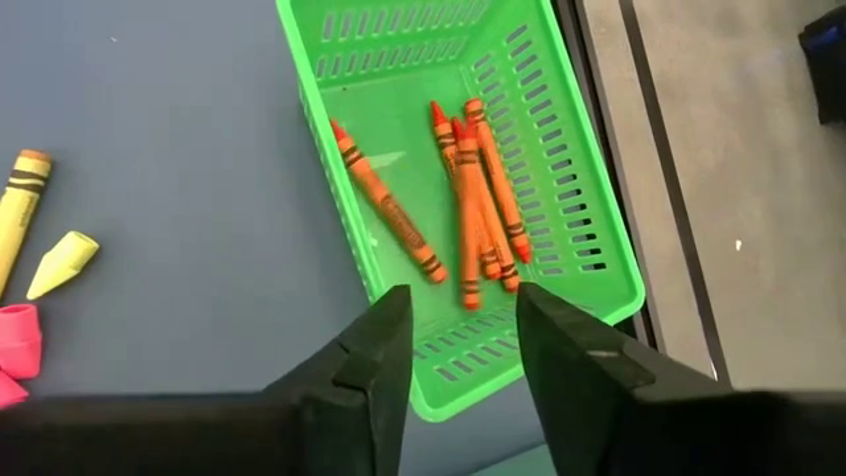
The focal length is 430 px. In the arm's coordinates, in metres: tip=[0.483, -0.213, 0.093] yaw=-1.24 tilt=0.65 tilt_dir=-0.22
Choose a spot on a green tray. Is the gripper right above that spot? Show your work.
Green tray: at (395, 79)
Going straight down, the gripper lands at: (368, 313)
Gap right in the image ≈ 0.008 m
Gap up in the image ≈ 0.113 m
Image right, in the arm's axes = (cos(yaw), sin(yaw)) = (cos(-1.24), sin(-1.24)) = (0.325, -0.946)
Image up, in the arm's axes = (-sin(yaw), cos(yaw)) = (0.946, 0.325)
Move = gap right × image right + gap up × image up = 0.008 × (0.325, -0.946) + 0.113 × (0.946, 0.325) = (0.109, 0.029) m
New position = tip + move = (0.483, -0.213) + (0.109, 0.029) = (0.592, -0.184) m
Length of the move = √(0.109² + 0.029²) = 0.113 m
Lined up (within 0.02 m)? 0.113 ≥ 0.02, so no
